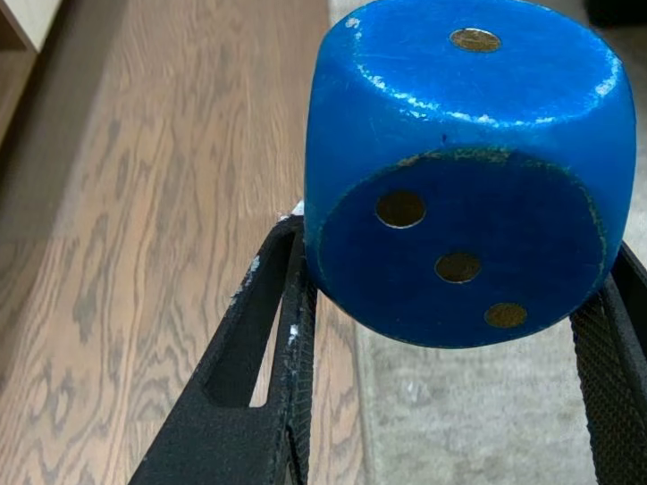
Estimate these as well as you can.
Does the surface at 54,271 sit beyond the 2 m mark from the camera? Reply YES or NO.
NO

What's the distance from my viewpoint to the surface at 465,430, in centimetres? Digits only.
68.1

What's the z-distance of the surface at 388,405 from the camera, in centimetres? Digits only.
71.2

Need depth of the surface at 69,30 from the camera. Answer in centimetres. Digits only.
116.7

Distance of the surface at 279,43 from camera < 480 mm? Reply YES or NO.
NO

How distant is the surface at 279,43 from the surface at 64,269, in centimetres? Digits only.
53.7

